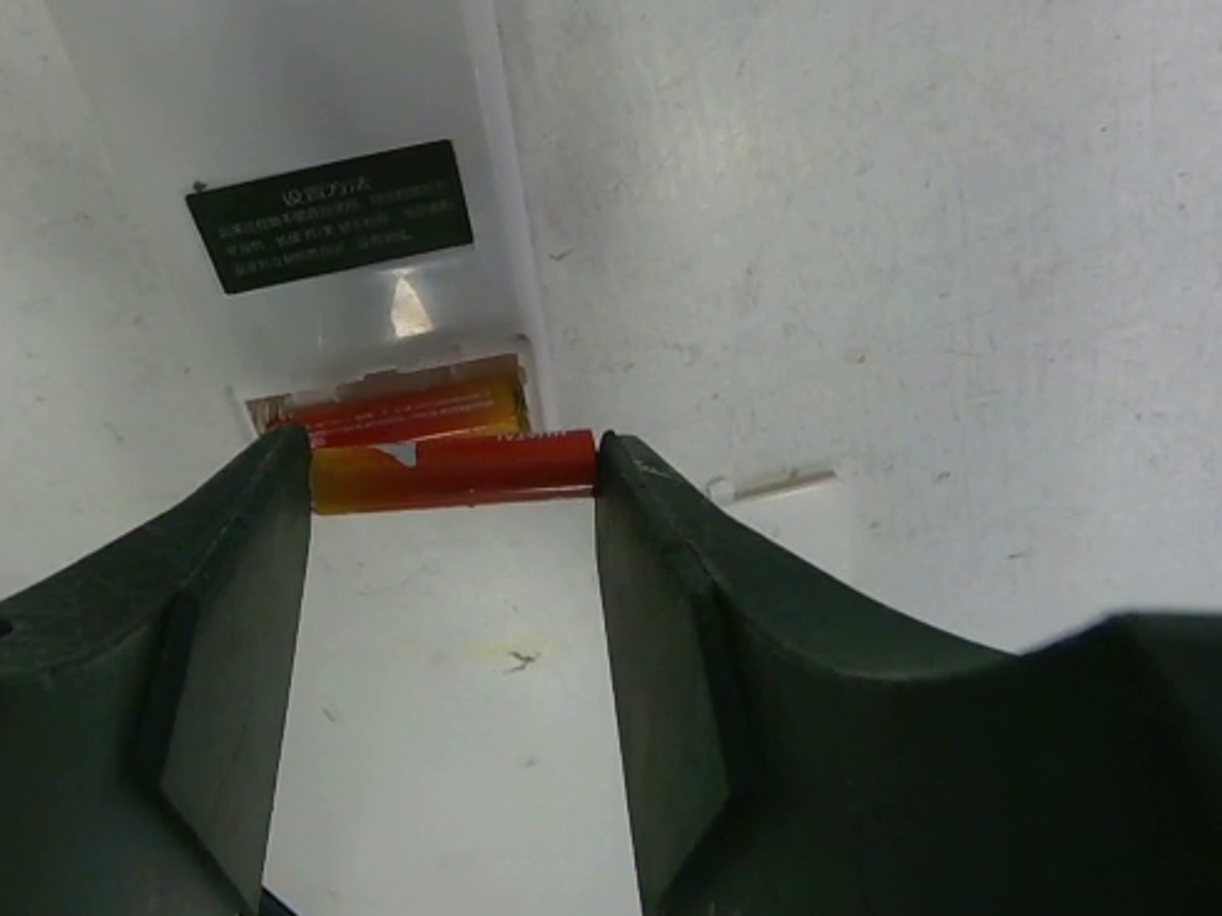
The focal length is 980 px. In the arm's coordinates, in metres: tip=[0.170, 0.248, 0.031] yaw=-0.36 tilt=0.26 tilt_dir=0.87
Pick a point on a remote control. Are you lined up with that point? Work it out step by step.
Remote control: pixel (275, 33)
Where the gripper would land: (451, 453)
Error right in the picture ≈ -0.021 m
Error up in the picture ≈ 0.062 m
Picture right, in the arm's axes = (cos(yaw), sin(yaw)) = (cos(-0.36), sin(-0.36)) = (0.936, -0.352)
Picture up, in the arm's axes = (-sin(yaw), cos(yaw)) = (0.352, 0.936)
Move = error right × picture right + error up × picture up = -0.021 × (0.936, -0.352) + 0.062 × (0.352, 0.936) = (0.002, 0.065) m
Target = tip + move = (0.170, 0.248) + (0.002, 0.065) = (0.172, 0.313) m
Distance to move = √(0.002² + 0.065²) = 0.065 m
Lined up (within 0.02 m)? 0.065 ≥ 0.02, so no
